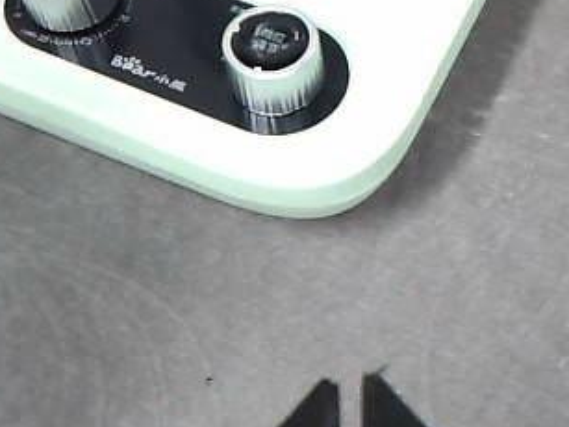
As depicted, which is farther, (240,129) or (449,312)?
(449,312)

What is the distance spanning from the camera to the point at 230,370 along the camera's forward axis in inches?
11.99

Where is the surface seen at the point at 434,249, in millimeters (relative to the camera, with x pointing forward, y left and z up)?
(321, -58, -14)

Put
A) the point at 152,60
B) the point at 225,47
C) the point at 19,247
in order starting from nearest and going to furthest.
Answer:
1. the point at 225,47
2. the point at 152,60
3. the point at 19,247

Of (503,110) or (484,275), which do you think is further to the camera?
(503,110)

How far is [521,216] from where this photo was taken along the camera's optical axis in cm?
32.5

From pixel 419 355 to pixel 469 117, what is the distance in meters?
0.108

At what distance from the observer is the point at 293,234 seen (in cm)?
32.9

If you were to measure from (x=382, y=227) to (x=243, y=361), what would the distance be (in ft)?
0.246

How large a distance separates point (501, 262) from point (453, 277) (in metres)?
0.020

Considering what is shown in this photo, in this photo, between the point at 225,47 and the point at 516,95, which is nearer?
the point at 225,47

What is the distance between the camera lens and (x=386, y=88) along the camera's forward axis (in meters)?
0.291

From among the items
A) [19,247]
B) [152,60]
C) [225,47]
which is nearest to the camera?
[225,47]

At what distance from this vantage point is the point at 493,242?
12.61 inches

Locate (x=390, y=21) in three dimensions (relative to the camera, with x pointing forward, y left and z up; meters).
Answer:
(0.305, -0.039, 0.071)

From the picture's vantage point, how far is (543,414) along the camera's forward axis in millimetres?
287

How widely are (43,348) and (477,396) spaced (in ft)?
0.519

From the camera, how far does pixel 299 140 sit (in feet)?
0.929

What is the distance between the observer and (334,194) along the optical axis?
281 millimetres

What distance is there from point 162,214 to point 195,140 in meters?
0.060

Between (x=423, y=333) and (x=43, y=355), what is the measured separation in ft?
0.456

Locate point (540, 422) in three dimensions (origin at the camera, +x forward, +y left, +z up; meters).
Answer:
(0.286, -0.089, -0.073)

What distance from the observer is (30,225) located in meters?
0.340
